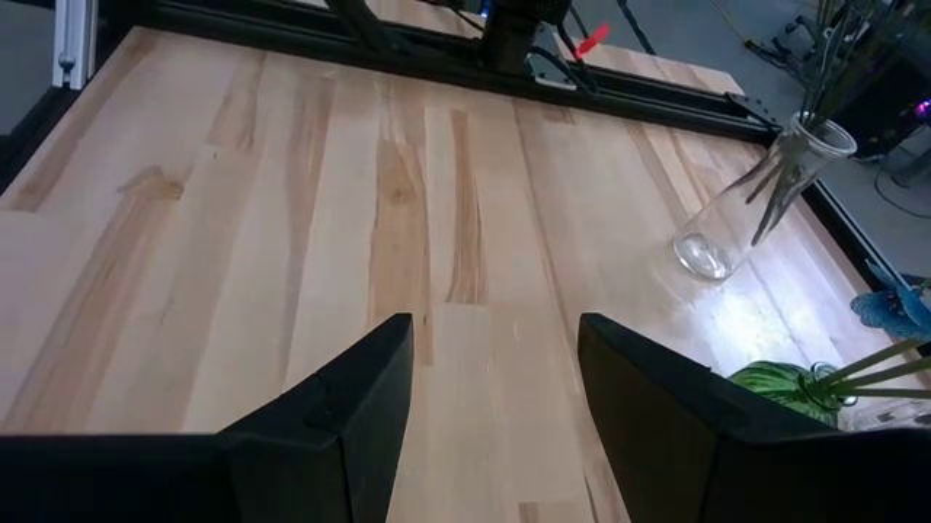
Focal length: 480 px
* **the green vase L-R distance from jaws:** 0.182 m right
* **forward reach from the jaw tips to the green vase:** 0.144 m
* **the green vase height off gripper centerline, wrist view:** 0.116 m down
